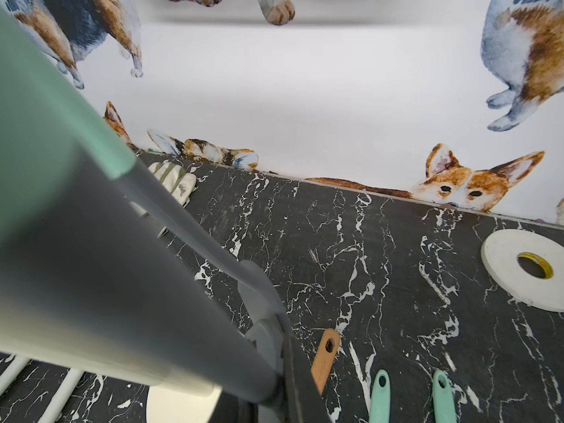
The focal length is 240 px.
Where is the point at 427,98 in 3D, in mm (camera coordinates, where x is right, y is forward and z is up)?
(213, 358, 155)

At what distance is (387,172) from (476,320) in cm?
25.2

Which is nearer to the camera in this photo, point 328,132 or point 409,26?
point 409,26

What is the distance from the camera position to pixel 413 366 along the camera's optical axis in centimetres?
29.0

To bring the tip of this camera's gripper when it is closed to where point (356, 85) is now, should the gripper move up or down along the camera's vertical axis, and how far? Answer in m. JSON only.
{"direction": "up", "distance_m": 0.232}

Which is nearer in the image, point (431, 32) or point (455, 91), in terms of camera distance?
point (431, 32)

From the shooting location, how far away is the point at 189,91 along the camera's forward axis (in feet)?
1.49

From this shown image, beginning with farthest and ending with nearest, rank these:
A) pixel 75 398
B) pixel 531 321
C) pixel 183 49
pixel 183 49 → pixel 531 321 → pixel 75 398

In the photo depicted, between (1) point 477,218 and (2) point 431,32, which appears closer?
(2) point 431,32

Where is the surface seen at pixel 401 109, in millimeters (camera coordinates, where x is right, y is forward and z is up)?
(185, 378, 148)

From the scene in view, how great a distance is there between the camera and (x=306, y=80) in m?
0.38

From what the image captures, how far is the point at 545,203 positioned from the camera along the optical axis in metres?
0.42

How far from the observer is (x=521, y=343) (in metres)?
0.30

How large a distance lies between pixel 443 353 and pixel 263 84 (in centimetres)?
44.6

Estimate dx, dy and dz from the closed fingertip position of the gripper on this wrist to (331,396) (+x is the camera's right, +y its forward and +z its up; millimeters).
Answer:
(60, 179, -148)

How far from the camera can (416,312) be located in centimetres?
32.7

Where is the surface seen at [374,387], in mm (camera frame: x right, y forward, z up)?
(106, 273, -189)

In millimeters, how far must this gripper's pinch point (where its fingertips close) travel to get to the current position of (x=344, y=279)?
284

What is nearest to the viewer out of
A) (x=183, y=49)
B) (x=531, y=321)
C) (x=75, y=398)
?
(x=75, y=398)

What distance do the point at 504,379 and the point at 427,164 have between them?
0.973 ft

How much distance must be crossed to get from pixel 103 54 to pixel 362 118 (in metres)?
0.51

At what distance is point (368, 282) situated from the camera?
35.5 centimetres

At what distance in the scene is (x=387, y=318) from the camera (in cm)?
32.4

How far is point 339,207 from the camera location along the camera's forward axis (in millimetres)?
442

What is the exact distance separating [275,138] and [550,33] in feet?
1.23

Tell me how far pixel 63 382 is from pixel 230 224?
0.29m

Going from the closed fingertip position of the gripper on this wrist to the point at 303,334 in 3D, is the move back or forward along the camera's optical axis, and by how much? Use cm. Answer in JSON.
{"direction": "forward", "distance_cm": 21.9}
